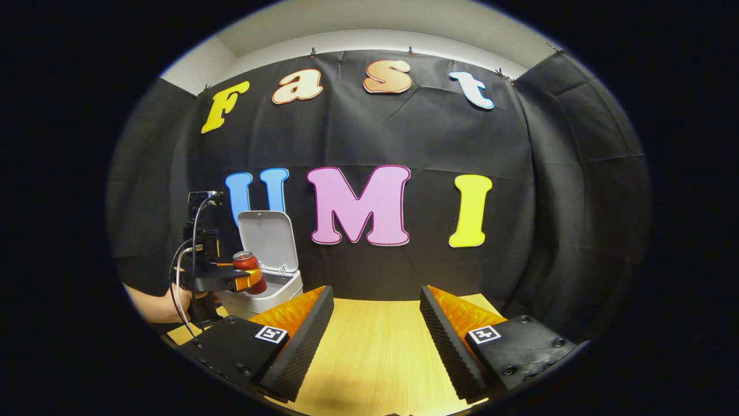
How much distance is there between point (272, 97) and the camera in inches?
23.97

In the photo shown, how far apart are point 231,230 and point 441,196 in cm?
91.9

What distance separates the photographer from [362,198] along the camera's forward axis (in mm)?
661

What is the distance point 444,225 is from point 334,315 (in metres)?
0.600

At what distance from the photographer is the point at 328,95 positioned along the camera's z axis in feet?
2.067

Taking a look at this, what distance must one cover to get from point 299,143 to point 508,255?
111.2 centimetres

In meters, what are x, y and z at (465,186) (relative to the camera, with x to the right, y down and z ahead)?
(0.372, -0.119, 0.660)

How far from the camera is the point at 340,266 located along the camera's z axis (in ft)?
2.295

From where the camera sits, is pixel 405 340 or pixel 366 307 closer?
pixel 405 340

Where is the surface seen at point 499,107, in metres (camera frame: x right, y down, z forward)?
(0.678, -0.644, 0.643)

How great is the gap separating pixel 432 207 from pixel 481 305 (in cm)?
58.2

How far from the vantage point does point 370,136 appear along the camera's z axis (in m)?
0.646

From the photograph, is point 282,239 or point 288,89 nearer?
point 282,239

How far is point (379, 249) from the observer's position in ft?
2.255

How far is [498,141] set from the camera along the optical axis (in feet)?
2.134

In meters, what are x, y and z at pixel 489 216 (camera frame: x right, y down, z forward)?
(0.505, 0.019, 0.680)

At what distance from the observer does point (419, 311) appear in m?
0.660

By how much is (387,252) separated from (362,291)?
23.1 centimetres

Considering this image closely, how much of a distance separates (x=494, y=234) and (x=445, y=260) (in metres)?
0.269

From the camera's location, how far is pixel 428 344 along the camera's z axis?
1.431 feet
